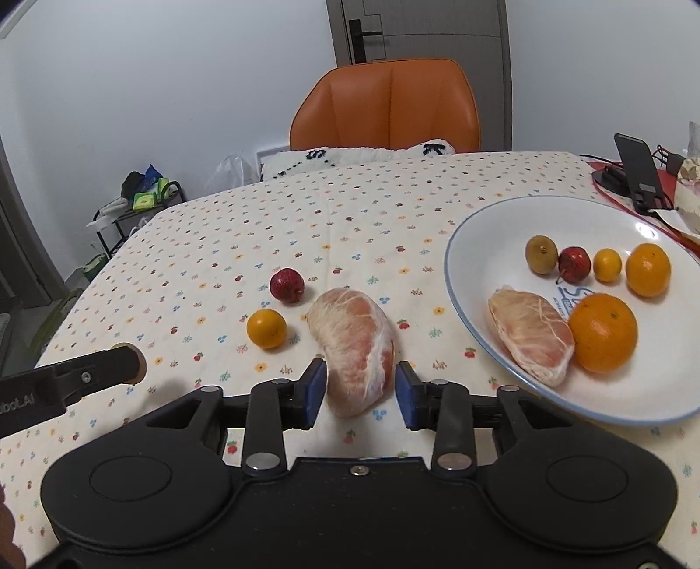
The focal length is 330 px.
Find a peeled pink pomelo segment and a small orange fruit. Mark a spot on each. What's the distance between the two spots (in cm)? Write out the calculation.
Peeled pink pomelo segment: at (530, 327), depth ≈ 14.4 cm
Small orange fruit: at (266, 328), depth ≈ 19.2 cm
Difference in the image plane ≈ 14.1 cm
Depth difference = 19.2 - 14.4 = 4.8 cm
Total distance = √(difference in the image plane² + depth difference²) = √(14.1² + 4.8²) = 14.9 cm
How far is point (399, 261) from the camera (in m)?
0.254
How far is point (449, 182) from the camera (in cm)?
36.9
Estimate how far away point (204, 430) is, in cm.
6.7
